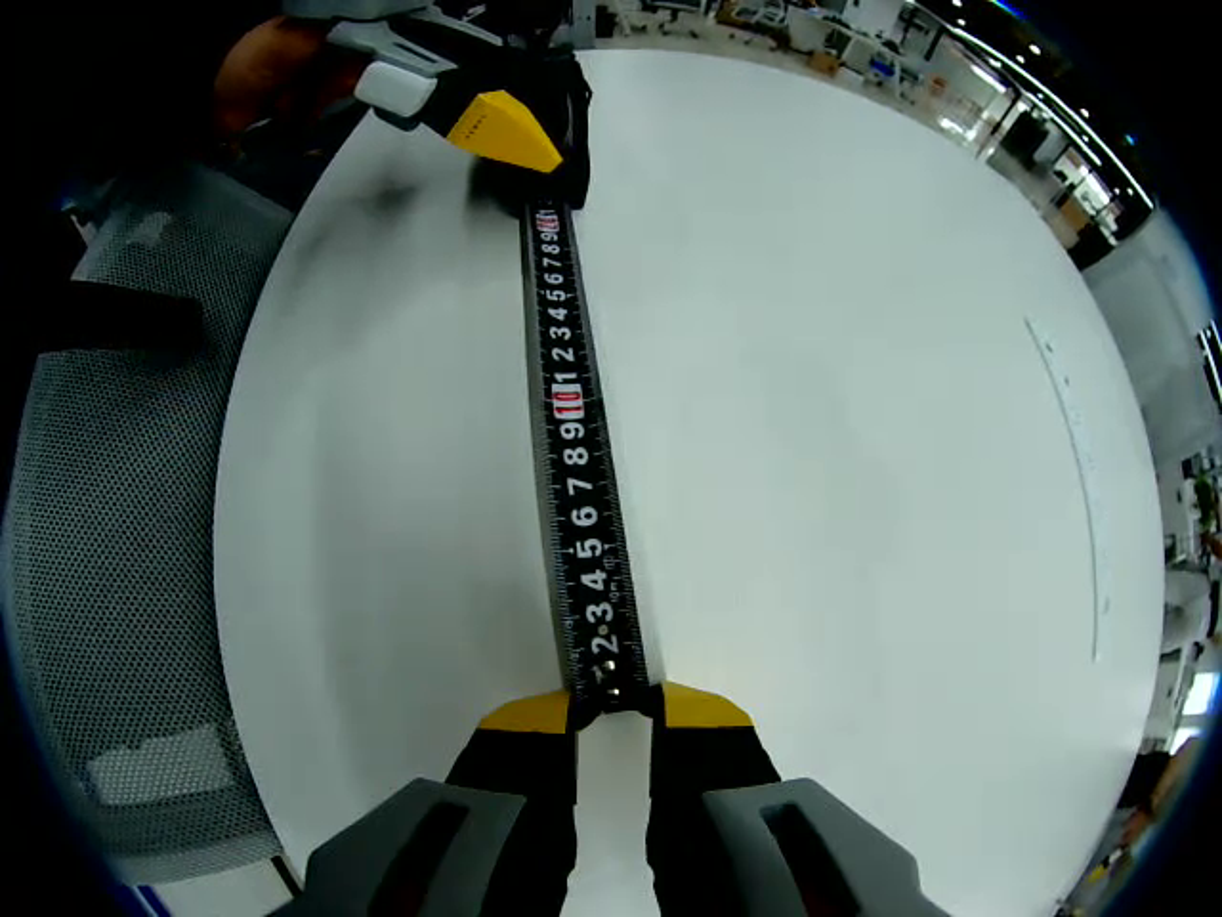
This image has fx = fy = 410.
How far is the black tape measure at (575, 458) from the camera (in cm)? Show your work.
Actual size ≈ 2.3 cm
Endpoints: (538, 464), (610, 453)
Size in the image = √((610 − 538)² + (464 − 453)²) = 73 px
Distance from the camera = focal length × actual size / size in the image = 410 × 2.3 / 73 = 12.9 cm
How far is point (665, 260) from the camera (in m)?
0.159
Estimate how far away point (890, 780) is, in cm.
11.6
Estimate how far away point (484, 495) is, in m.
0.138
